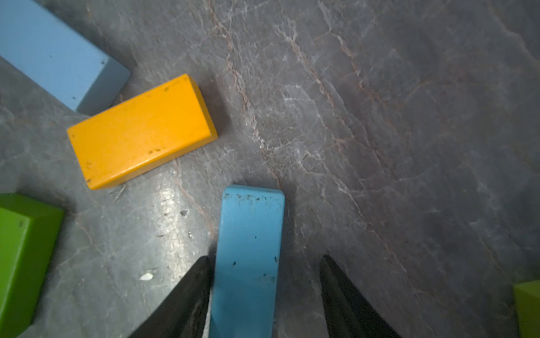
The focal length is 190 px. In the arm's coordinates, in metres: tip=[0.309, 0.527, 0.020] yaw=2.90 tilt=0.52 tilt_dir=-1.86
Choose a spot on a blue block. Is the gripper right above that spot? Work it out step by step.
Blue block: pixel (248, 234)
Going straight down, the gripper lands at: (266, 271)
Offset right in the image ≈ -0.009 m
Offset up in the image ≈ 0.019 m
Image right, in the arm's axes = (cos(yaw), sin(yaw)) = (cos(2.90), sin(2.90)) = (-0.971, 0.239)
Image up, in the arm's axes = (-sin(yaw), cos(yaw)) = (-0.239, -0.971)
Move = offset right × image right + offset up × image up = -0.009 × (-0.971, 0.239) + 0.019 × (-0.239, -0.971) = (0.004, -0.021) m
Goal = tip + move = (0.309, 0.527) + (0.004, -0.021) = (0.313, 0.506) m
Length of the move = √(0.004² + (-0.021)²) = 0.021 m
Lined up (within 0.02 m)? 0.021 ≥ 0.02, so no
